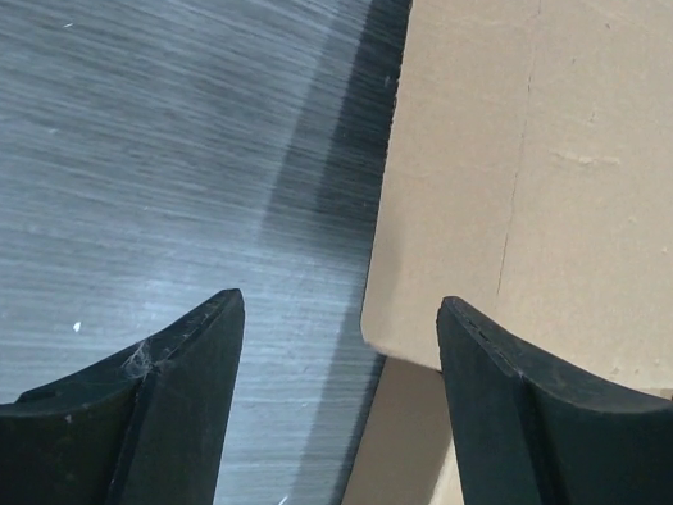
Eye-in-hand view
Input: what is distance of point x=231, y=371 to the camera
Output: I'd say 5.4 inches.
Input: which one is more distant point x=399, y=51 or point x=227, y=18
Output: Point x=399, y=51, I'd say.
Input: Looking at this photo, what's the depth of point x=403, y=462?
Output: It's roughly 9.2 inches from the lens.
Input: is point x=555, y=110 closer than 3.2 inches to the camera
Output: No
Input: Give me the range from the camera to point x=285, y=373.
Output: Around 9.2 inches.
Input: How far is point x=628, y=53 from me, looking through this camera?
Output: Looks like 8.5 inches.
